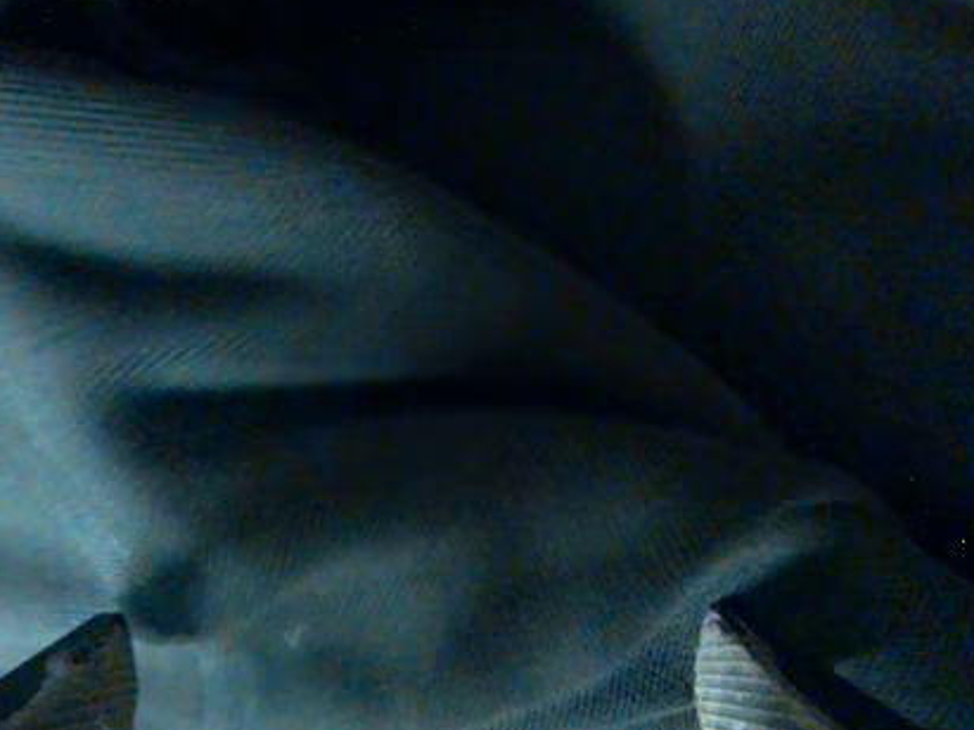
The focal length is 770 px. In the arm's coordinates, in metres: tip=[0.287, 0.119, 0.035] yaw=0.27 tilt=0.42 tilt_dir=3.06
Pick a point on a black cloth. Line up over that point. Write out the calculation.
Black cloth: at (219, 333)
Spot straight below the gripper: (461, 598)
Error right in the picture: about -0.036 m
Error up in the picture: about 0.038 m
Picture right, in the arm's axes = (cos(yaw), sin(yaw)) = (cos(0.27), sin(0.27)) = (0.964, 0.267)
Picture up, in the arm's axes = (-sin(yaw), cos(yaw)) = (-0.267, 0.964)
Move = error right * picture right + error up * picture up = -0.036 * (0.964, 0.267) + 0.038 * (-0.267, 0.964) = (-0.045, 0.027) m
New position = tip + move = (0.287, 0.119) + (-0.045, 0.027) = (0.242, 0.146) m
Distance to move = sqrt((-0.045)^2 + 0.027^2) = 0.052 m
Already lined up (within 0.02 m)? 0.052 >= 0.02, so no
